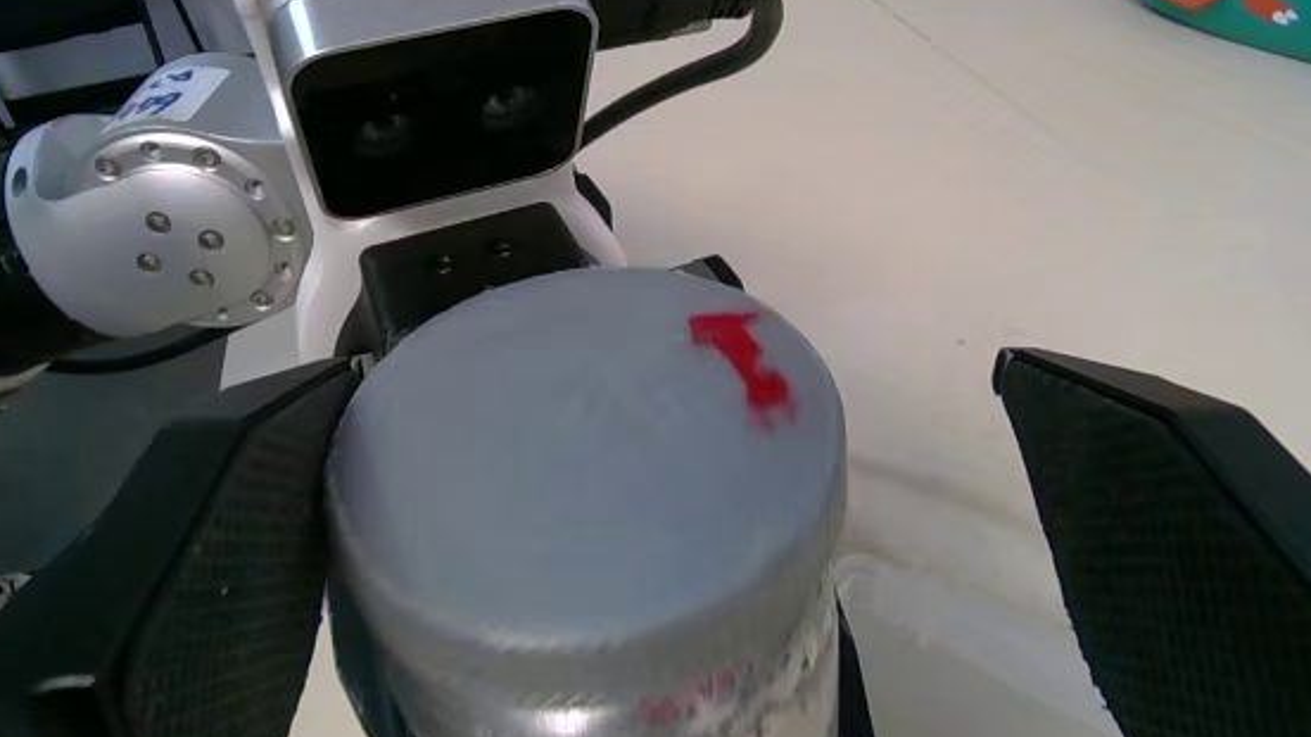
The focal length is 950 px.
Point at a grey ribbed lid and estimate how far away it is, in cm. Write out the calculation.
Location: (566, 488)
Edges: (331, 496), (845, 456)
Span in the image = √((845 - 331)² + (496 - 456)²) = 516 px
Actual span ≈ 4.8 cm
Depth = focal length × actual span / span in the image = 950 × 4.8 / 516 = 8.8 cm
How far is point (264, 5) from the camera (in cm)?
12.5
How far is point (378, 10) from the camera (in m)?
0.12
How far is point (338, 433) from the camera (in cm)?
9.5
